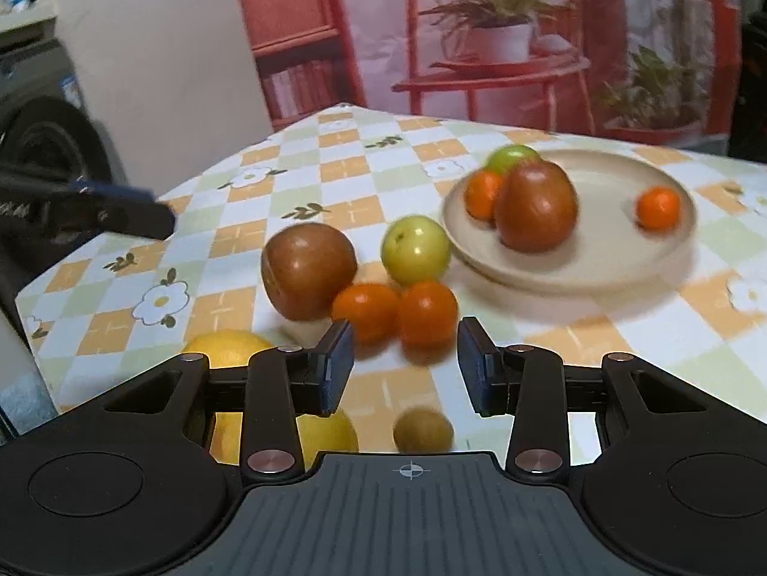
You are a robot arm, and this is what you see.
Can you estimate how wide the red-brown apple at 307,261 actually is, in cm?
5.9 cm

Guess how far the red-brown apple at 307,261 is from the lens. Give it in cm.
26.1 cm

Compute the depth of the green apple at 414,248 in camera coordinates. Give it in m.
0.286 m

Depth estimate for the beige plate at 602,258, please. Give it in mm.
294 mm

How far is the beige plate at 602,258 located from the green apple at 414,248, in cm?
13.1 cm

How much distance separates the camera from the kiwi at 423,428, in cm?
18.5 cm

